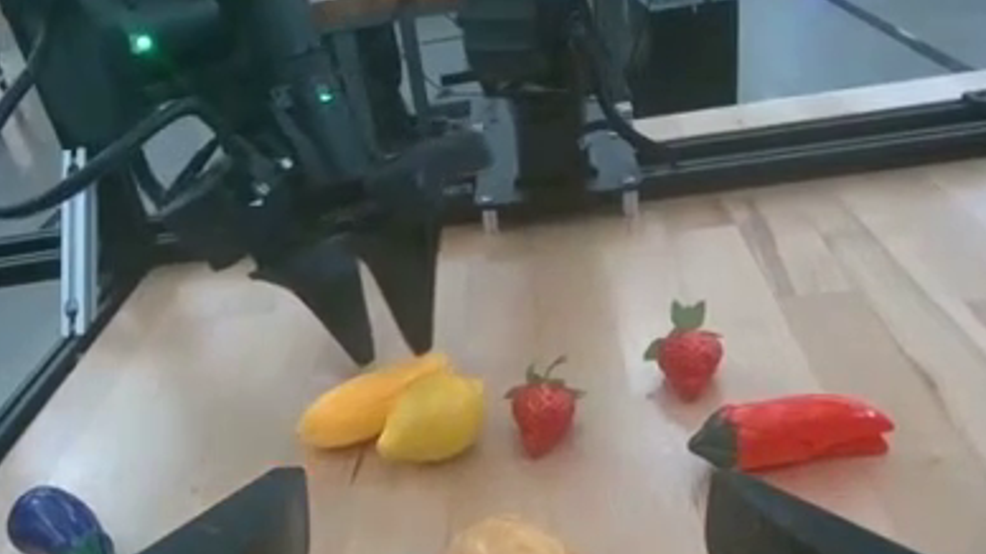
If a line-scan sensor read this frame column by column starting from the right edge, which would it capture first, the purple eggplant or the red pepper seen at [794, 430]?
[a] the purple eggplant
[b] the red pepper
b
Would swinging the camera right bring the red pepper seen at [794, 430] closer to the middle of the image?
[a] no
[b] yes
b
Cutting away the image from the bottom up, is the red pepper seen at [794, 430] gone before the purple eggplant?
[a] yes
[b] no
b
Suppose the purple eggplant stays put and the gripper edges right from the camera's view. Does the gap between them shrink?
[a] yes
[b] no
b
